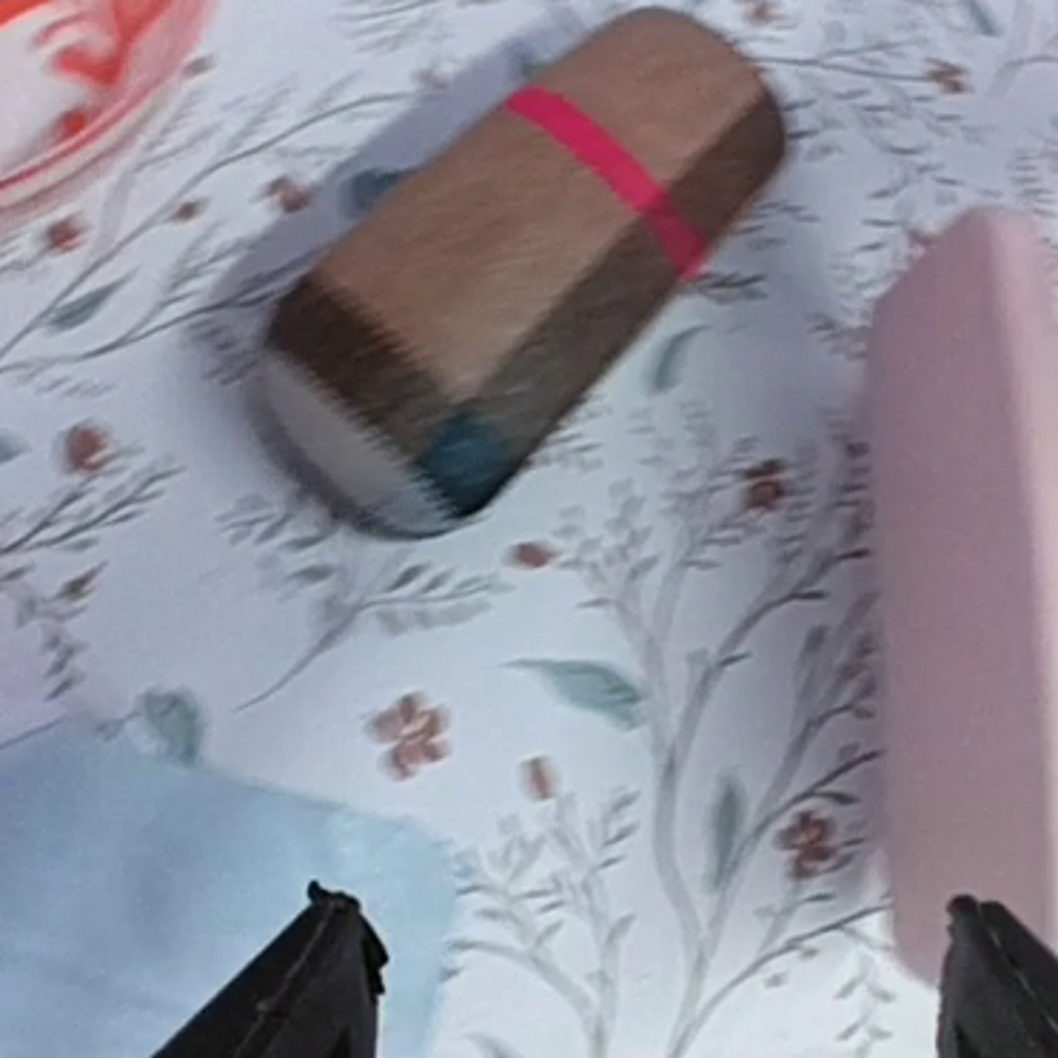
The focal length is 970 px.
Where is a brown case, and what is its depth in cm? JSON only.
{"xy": [449, 332], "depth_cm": 18.1}
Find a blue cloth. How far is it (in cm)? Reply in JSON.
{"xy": [18, 931], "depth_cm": 15.1}
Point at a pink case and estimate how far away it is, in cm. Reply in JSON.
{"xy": [1008, 759], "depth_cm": 16.4}
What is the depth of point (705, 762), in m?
0.21
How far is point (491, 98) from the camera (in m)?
0.25
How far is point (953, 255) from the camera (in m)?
0.19
